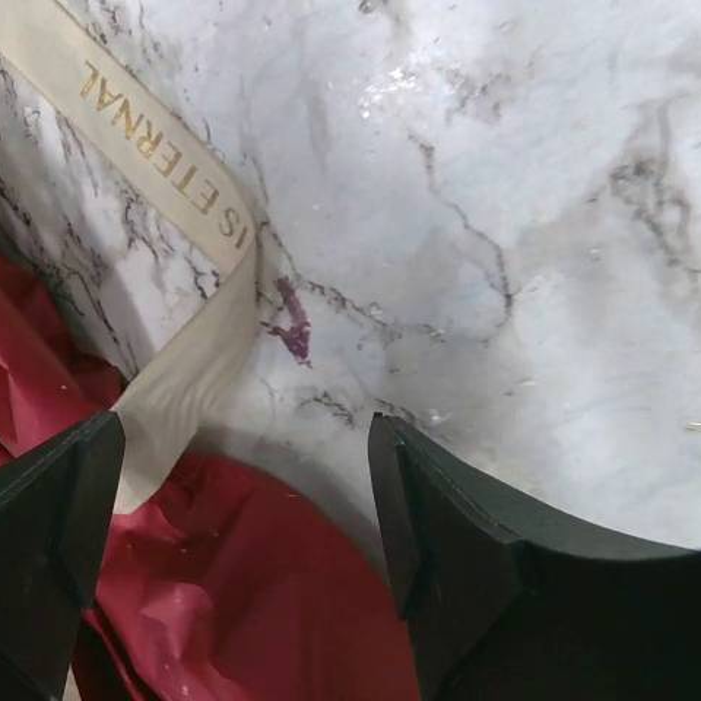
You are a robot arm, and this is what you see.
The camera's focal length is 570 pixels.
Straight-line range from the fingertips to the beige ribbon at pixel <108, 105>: 11.2 cm.
